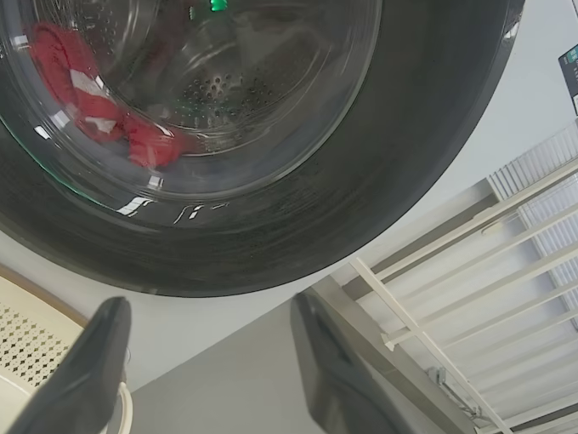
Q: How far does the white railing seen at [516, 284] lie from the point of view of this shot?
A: 151 cm
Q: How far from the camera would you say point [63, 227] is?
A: 34 cm
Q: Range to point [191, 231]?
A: 38 cm
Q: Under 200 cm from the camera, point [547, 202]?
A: yes
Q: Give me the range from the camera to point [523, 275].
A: 148 cm
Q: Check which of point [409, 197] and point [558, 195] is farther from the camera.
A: point [558, 195]
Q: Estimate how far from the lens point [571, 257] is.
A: 145 cm
